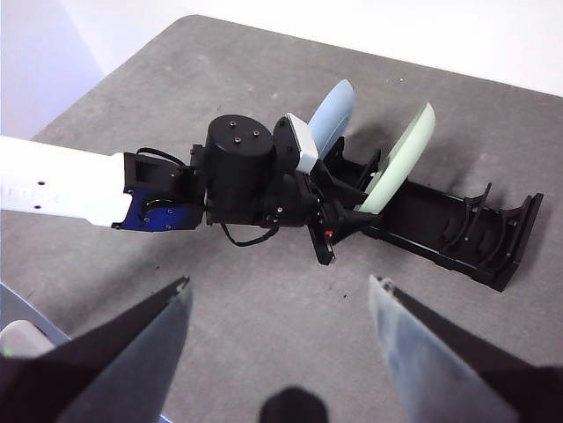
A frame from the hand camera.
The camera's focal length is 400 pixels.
| Euclidean the spot at pixel x=255, y=296–the rack near x=457, y=239 | 30.3 centimeters |
| direct distance the spot at pixel x=375, y=290–the spot at pixel x=390, y=299 | 1.8 centimeters |
| the spot at pixel x=375, y=290 camera depth | 13.2 centimeters |
| sensor-to-spot at pixel x=491, y=119 distance | 71.7 centimeters |
| the spot at pixel x=255, y=296 vs the spot at pixel x=390, y=299 closest | the spot at pixel x=390, y=299 |
